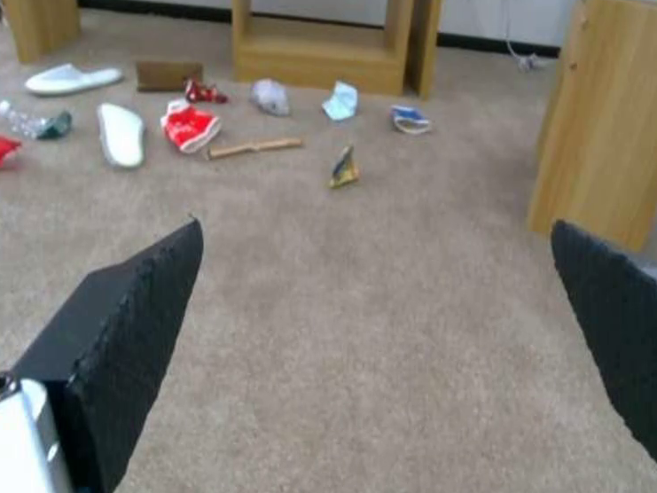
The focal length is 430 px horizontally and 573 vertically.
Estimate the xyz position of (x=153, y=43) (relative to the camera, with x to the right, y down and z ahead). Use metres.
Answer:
(-0.687, -0.601, 1.685)

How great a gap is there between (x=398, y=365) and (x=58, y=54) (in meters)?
1.493

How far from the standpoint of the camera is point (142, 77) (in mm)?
1338

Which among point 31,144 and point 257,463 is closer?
point 257,463

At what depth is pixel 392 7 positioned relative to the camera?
160.8 cm

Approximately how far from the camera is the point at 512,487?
1.820 ft

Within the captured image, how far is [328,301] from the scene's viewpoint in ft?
2.508

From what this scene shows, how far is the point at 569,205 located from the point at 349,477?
69.5cm

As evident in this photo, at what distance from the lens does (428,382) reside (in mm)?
663

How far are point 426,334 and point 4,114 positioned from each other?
1.091 m

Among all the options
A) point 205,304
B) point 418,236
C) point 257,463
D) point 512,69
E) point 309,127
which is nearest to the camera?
point 257,463

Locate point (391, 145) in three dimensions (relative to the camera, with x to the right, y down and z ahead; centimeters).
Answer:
(18.2, -21.9, 123.0)

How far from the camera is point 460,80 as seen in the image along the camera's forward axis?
5.673 ft

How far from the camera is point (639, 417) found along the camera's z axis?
3.61 inches

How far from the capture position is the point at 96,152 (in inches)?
41.55

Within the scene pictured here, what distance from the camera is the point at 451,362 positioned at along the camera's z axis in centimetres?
69.5

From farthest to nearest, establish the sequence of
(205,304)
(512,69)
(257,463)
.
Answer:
(512,69) > (205,304) > (257,463)

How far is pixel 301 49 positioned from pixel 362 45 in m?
0.252

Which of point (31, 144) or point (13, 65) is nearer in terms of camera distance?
point (31, 144)

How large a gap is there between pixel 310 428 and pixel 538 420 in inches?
13.46

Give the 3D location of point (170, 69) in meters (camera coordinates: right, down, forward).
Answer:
(-0.500, -0.421, 1.358)

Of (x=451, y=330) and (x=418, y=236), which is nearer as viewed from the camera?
(x=451, y=330)

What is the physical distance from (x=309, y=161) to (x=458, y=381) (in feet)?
2.002
